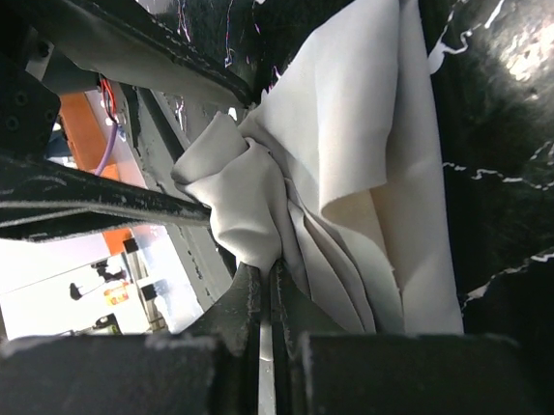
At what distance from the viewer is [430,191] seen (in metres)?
0.077

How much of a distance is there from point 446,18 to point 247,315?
72 millimetres

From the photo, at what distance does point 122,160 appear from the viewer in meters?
0.525

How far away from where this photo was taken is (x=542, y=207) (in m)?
0.064

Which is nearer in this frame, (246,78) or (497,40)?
(497,40)

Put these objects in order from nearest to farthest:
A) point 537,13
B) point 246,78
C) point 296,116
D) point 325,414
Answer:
point 325,414
point 537,13
point 296,116
point 246,78

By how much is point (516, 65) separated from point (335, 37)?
0.109 feet

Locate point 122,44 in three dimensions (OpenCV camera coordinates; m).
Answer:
(-0.050, -0.053, 0.122)

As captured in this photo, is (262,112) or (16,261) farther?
(16,261)

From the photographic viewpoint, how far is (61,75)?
34.2 cm

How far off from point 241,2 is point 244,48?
0.58 inches

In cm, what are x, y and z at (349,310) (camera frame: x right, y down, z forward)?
(2.2, 3.1, 11.4)

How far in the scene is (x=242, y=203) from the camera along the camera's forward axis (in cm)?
12.2

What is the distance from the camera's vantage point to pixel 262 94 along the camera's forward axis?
5.32 inches

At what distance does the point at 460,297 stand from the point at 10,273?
240.4 centimetres

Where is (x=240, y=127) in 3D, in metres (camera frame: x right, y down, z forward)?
(-0.013, -0.028, 0.133)

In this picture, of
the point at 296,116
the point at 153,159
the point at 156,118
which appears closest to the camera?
the point at 296,116

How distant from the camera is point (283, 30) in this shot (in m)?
0.112

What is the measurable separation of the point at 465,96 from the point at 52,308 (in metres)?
3.041

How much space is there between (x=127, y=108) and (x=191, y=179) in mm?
238

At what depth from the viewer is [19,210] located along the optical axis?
0.120m

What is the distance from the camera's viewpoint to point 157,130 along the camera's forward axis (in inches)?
11.36

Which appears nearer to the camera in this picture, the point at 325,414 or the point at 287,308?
the point at 325,414
